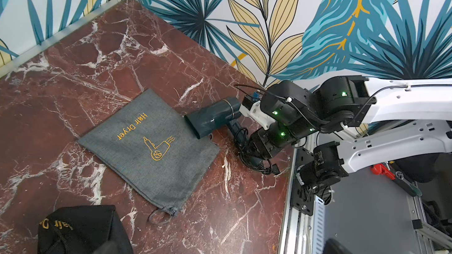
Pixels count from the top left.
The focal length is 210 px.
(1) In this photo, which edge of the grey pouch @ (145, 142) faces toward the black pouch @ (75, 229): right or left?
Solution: Left
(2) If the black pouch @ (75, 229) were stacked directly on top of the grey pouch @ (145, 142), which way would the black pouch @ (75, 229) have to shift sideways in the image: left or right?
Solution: Right
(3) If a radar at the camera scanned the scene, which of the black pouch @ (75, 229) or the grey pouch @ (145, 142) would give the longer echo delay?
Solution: The grey pouch
